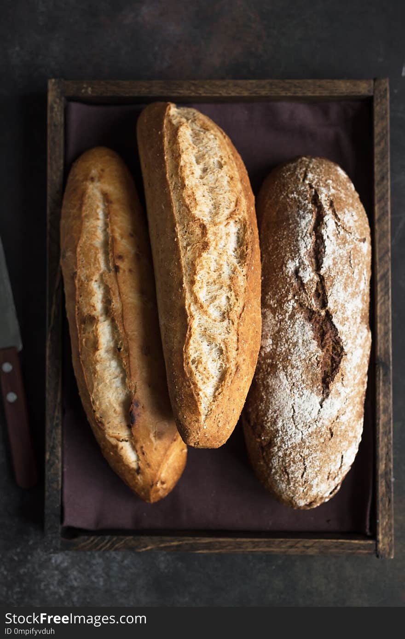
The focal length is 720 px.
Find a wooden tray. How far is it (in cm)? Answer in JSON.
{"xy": [380, 312], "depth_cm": 60.2}
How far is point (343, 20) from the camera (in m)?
0.649
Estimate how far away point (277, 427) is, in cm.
56.5
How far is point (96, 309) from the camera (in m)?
0.558
